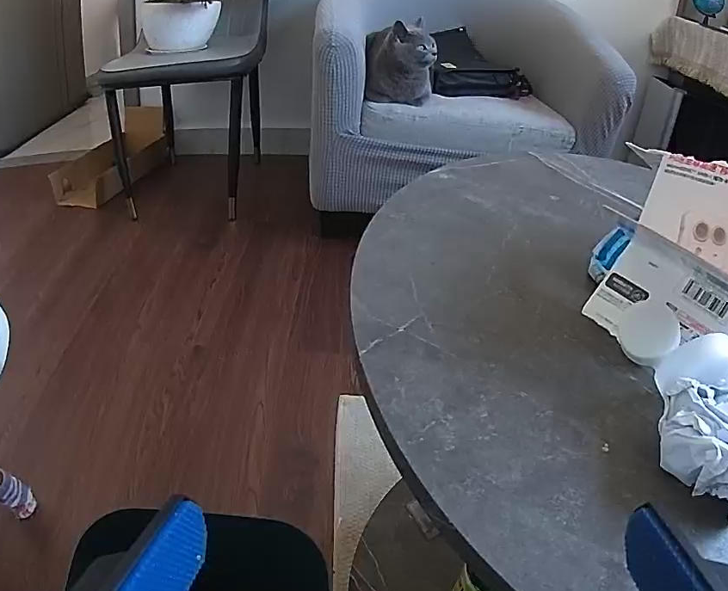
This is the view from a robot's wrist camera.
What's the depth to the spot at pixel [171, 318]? 104.3 centimeters
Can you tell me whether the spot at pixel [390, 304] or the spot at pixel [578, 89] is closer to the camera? the spot at pixel [390, 304]
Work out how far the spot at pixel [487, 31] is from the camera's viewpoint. 135.7 centimeters
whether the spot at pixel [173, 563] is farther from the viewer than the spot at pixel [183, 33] no
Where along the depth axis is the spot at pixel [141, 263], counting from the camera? 120.6 centimeters
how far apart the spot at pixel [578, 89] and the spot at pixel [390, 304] 107.6 centimeters
